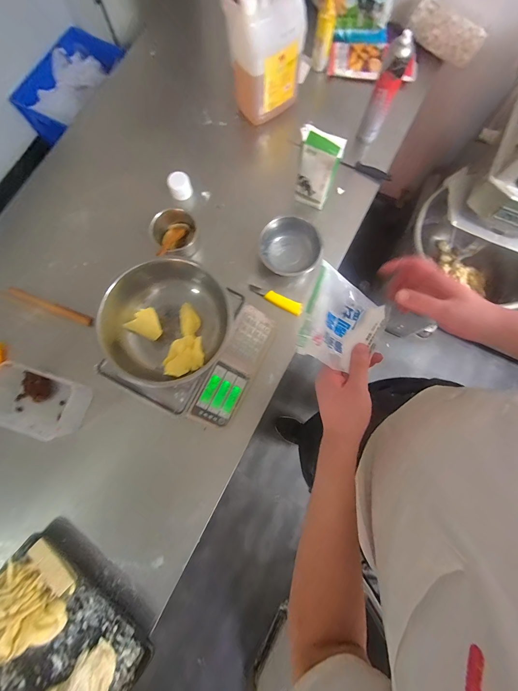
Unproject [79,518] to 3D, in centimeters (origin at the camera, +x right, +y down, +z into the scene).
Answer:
(-45.9, 44.2, 72.4)

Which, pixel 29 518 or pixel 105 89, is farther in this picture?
pixel 105 89

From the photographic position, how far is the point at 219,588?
57.13 inches

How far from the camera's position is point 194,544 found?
2.415 feet

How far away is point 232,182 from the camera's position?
1016 millimetres

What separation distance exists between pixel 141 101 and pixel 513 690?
140.7 centimetres

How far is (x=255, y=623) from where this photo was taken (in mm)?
1436

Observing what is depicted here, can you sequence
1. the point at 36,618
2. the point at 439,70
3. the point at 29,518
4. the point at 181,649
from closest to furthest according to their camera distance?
the point at 36,618, the point at 29,518, the point at 439,70, the point at 181,649

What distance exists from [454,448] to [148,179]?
1.115 m

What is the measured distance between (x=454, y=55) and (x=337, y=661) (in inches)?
64.22

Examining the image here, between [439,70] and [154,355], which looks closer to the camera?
[154,355]

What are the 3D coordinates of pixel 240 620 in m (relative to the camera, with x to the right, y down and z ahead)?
(-0.092, 1.399, 1.440)

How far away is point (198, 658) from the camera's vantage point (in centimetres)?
134.6

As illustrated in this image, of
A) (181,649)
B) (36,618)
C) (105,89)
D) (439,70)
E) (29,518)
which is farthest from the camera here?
(181,649)

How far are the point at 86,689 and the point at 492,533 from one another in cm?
94.5

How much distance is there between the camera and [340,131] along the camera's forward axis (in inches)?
40.70

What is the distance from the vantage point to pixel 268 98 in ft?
2.825

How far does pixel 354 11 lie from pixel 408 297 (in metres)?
1.192

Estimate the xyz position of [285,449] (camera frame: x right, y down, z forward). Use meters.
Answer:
(0.152, 0.599, 1.634)

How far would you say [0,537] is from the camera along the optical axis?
0.734 metres

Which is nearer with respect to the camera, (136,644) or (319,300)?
(319,300)

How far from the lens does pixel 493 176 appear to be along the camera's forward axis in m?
0.828

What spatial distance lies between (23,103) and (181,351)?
2.008 meters
